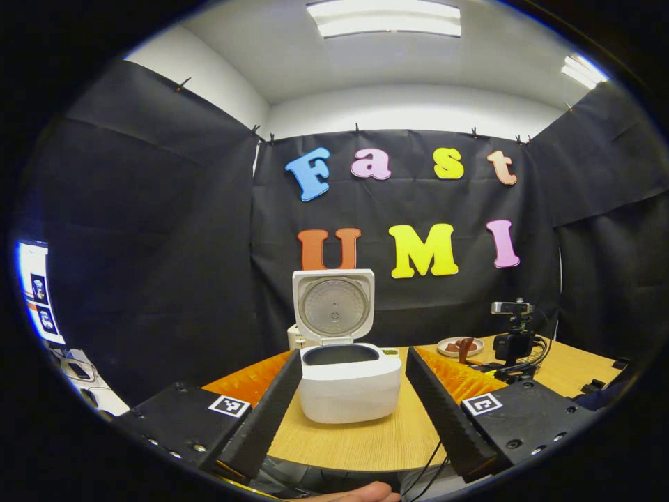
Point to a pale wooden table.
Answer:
(368, 439)

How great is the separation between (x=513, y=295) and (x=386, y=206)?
917mm

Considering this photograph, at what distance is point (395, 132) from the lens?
115.5 centimetres

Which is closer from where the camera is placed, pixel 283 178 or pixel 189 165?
pixel 189 165

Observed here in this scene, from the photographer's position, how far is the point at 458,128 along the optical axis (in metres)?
1.129

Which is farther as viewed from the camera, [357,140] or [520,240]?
[357,140]

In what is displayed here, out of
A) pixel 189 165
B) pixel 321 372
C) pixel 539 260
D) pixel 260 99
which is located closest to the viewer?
pixel 321 372

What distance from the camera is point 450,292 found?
0.989 meters

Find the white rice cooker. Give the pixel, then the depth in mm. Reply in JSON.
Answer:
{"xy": [348, 380], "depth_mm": 332}

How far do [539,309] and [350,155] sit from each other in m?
1.530

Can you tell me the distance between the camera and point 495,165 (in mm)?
1027

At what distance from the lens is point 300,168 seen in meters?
1.192

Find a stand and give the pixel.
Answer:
(513, 335)

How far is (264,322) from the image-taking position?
108.1cm

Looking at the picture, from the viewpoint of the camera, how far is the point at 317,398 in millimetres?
336

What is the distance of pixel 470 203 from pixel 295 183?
99.3 cm

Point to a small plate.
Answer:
(460, 346)

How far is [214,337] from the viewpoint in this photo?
805 mm

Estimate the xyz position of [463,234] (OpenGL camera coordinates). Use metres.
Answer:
(0.678, 0.103, -1.037)

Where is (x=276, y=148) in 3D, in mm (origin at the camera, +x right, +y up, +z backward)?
(-382, 726, -1229)

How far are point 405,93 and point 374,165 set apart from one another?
52.02 inches
